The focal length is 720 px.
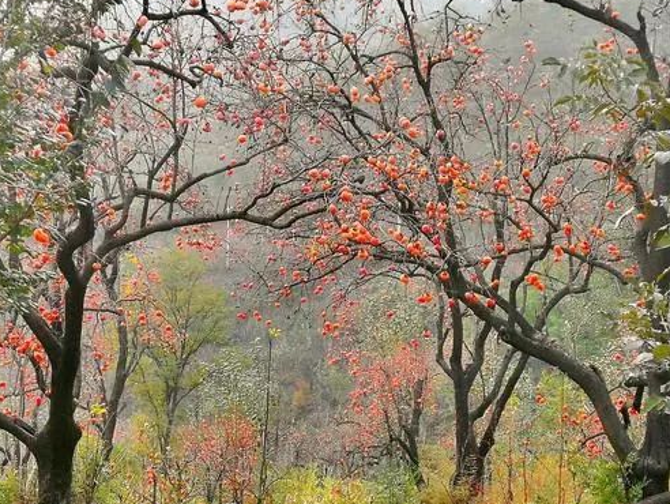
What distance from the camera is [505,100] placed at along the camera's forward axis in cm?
857

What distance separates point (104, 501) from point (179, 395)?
42.6 feet

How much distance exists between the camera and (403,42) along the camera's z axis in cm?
739

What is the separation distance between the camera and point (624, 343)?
111 inches

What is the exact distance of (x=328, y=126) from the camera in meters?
6.33

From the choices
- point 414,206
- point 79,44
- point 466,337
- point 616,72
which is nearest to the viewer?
point 79,44

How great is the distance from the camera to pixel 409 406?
16.8m

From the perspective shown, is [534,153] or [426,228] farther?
[534,153]

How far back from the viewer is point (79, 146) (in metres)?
4.08

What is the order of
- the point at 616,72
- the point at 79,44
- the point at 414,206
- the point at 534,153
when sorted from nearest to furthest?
the point at 79,44 < the point at 616,72 < the point at 414,206 < the point at 534,153

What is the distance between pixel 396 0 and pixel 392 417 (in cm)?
1361

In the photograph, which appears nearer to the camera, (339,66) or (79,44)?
(79,44)

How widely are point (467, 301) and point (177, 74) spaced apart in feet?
9.40

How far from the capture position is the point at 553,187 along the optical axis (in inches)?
293

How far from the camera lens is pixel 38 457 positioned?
6.14 m

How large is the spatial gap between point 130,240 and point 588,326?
15.7 m

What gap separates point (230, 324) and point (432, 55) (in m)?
16.2

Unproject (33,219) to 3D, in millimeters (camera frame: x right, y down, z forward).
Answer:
(-1614, -171, 3842)

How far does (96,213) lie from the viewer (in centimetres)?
615

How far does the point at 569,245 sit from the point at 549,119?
9.70 feet

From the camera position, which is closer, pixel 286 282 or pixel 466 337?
pixel 286 282

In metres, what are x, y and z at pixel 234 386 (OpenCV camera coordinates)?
(-2.08, 2.78, 14.90)

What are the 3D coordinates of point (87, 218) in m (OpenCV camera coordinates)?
(-1.81, -0.24, 5.28)
